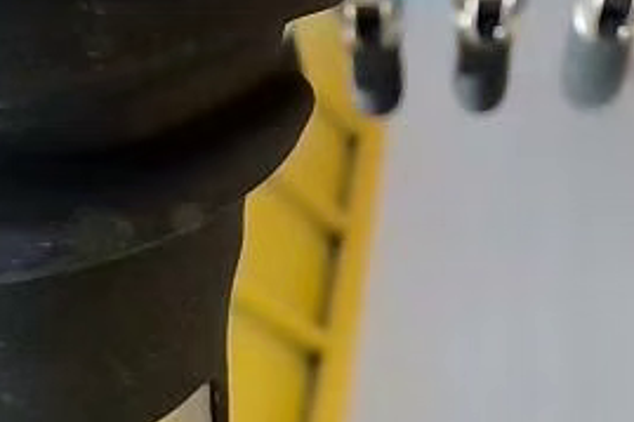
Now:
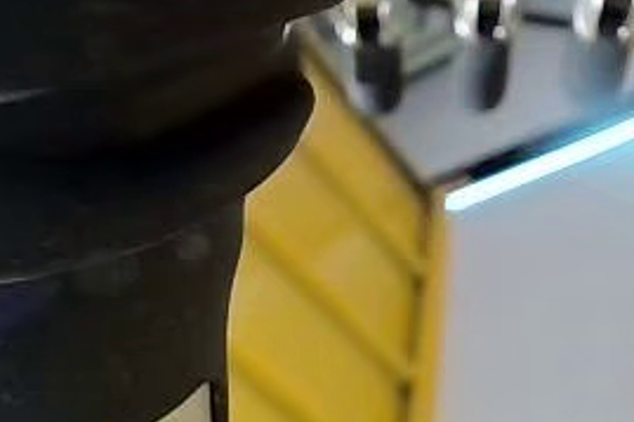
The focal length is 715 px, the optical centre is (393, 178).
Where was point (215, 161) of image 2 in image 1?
on the gripper
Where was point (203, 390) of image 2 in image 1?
on the gripper
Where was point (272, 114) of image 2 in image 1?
on the gripper
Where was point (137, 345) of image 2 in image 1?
on the gripper
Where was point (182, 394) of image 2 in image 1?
on the gripper
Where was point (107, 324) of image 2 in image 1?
on the gripper
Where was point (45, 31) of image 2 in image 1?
on the gripper
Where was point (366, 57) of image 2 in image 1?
on the gripper
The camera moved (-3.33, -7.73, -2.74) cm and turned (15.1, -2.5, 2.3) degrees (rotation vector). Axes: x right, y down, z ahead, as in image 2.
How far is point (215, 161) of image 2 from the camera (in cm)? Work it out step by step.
Same point in image 1: it moves with the camera, so can't triangulate
Estimated depth ≈ 6.3 cm
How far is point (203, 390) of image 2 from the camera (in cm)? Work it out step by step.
Same point in image 1: it moves with the camera, so can't triangulate
Estimated depth ≈ 7.6 cm
